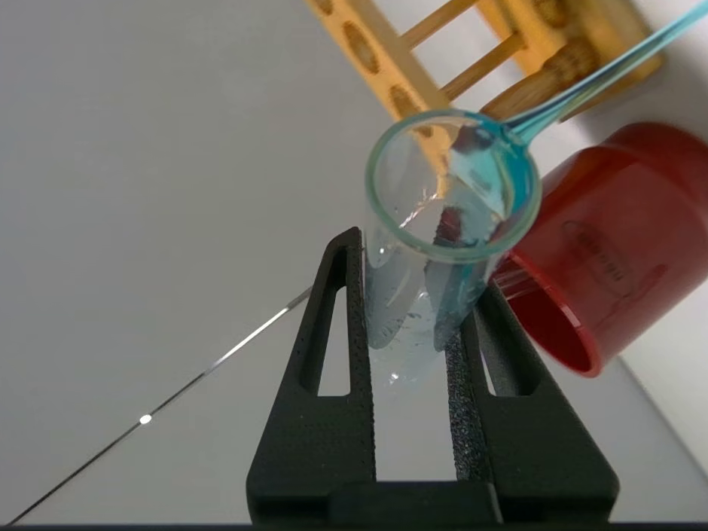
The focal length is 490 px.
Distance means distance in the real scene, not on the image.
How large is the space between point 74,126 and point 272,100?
155 millimetres

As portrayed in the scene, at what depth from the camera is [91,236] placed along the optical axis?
0.384 m

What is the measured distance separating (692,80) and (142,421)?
418 millimetres

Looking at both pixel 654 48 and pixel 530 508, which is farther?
pixel 654 48

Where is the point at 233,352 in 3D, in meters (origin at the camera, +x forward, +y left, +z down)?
(0.398, 0.098, 0.071)

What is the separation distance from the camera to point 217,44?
0.384 m

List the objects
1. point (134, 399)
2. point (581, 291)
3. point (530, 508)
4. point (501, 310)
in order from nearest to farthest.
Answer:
1. point (530, 508)
2. point (501, 310)
3. point (581, 291)
4. point (134, 399)

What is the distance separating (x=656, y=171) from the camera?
192mm

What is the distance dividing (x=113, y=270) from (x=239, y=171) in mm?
128

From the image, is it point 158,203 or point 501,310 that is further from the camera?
point 158,203

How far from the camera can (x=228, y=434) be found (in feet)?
1.315

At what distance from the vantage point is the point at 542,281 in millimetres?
182

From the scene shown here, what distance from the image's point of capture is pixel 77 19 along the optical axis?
374mm

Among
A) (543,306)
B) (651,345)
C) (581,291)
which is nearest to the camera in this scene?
(581,291)

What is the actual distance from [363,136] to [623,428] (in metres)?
0.344

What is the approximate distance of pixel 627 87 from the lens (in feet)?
0.689

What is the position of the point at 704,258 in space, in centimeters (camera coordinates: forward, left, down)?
(19.2, -14.1, -0.3)

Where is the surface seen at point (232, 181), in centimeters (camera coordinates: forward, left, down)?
(39.0, 9.7, -6.7)

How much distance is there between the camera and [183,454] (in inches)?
15.70

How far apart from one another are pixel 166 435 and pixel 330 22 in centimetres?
34.3

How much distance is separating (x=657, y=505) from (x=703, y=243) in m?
0.362

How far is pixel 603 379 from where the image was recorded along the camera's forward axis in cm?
42.5

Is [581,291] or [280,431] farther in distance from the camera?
[581,291]
